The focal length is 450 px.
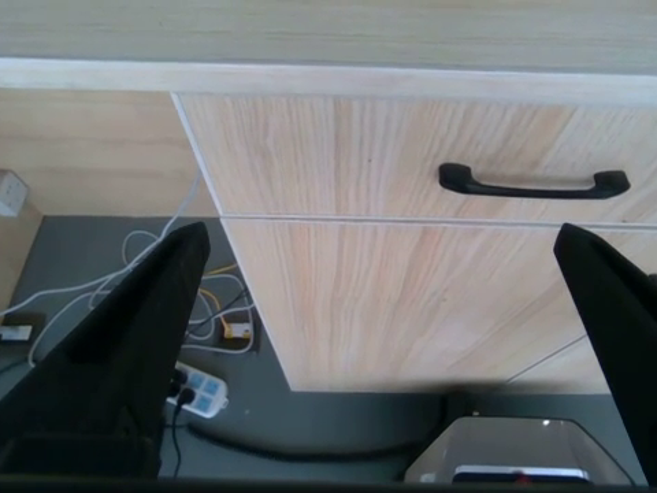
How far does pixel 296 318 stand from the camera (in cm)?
54.6

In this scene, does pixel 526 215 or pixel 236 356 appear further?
pixel 236 356

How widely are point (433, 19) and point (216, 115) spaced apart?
0.128m

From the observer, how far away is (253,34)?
0.230 meters

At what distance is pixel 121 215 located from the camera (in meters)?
1.145

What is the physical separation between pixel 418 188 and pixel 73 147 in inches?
33.86

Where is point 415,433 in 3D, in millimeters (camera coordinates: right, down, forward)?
(184, 390, 935)

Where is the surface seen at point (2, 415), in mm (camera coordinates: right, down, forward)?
(-50, 26, 72)

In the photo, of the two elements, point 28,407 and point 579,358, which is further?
point 579,358

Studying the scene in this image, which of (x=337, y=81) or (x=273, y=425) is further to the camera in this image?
(x=273, y=425)

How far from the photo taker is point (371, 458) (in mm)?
915

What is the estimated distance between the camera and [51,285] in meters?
1.072

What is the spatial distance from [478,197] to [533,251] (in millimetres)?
107

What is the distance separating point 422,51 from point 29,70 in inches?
7.65

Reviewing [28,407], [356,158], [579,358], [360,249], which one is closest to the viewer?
[28,407]

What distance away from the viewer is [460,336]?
60.0cm

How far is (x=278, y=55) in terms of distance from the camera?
0.225 metres

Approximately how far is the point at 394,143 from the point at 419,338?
15.68 inches

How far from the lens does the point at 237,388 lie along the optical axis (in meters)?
0.976

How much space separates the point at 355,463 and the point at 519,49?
869 mm

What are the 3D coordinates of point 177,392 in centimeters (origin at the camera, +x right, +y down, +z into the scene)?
(-30.7, 29.9, 94.6)

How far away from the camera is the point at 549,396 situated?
3.184 ft

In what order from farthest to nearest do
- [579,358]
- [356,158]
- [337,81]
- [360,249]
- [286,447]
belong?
[286,447] > [579,358] > [360,249] > [356,158] > [337,81]
